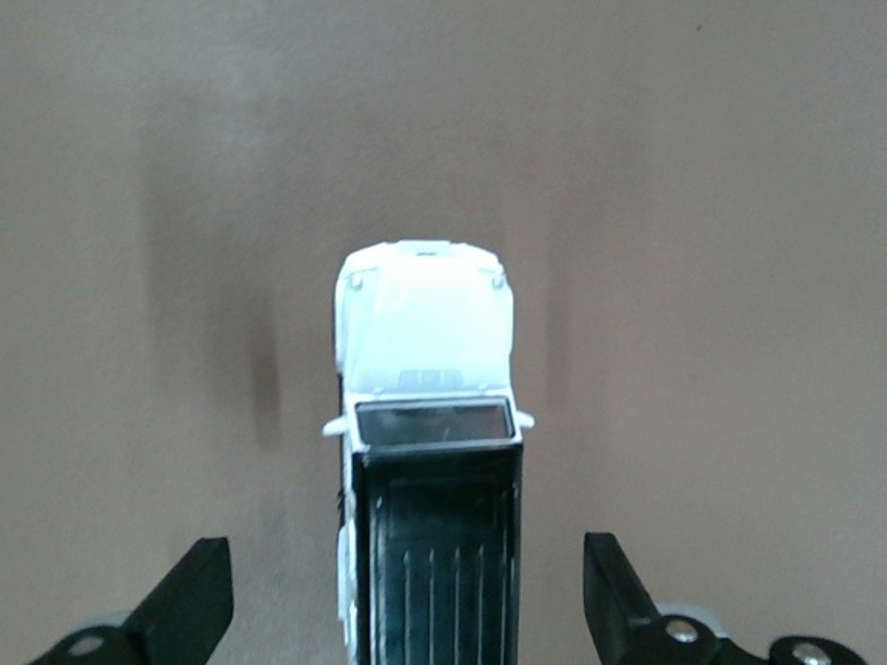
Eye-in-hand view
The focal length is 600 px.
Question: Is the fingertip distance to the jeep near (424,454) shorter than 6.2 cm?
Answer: Yes.

